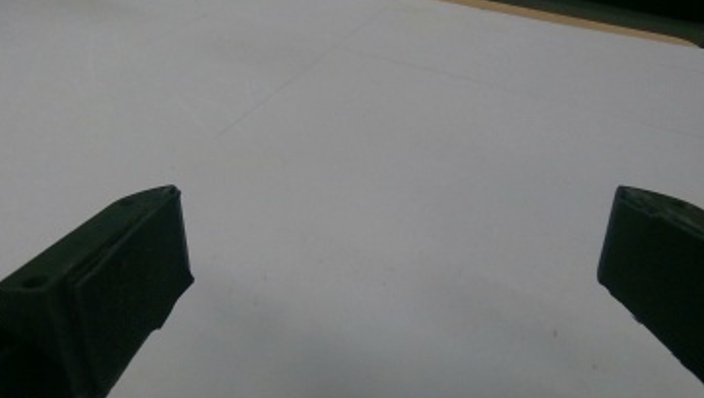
Of the spot at pixel <669, 12> and the spot at pixel <24, 51>, the more remote from the camera is the spot at pixel <669, 12>.
Measured from the camera, the closer of the spot at pixel <212, 395> and the spot at pixel <372, 140> is the spot at pixel <212, 395>.
Of the pair the spot at pixel <109, 88> and the spot at pixel <689, 8>, the one farther out is the spot at pixel <689, 8>.
The range from the camera to the spot at pixel <183, 8> is 0.350 metres.
The distance separating the spot at pixel <183, 8> and the spot at pixel <109, 88> is roughly 0.136 metres.
